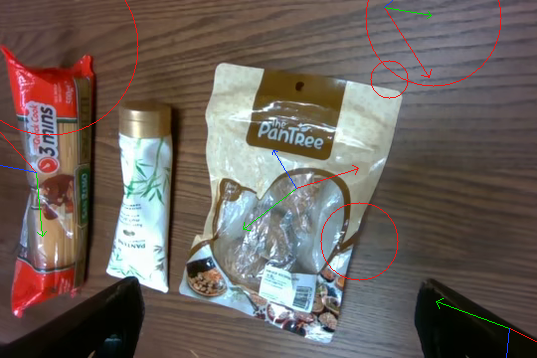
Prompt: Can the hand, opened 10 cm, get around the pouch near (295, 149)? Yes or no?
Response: no

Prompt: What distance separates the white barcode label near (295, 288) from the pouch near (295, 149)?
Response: 12.3 cm

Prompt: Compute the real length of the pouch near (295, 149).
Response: 22.5 cm

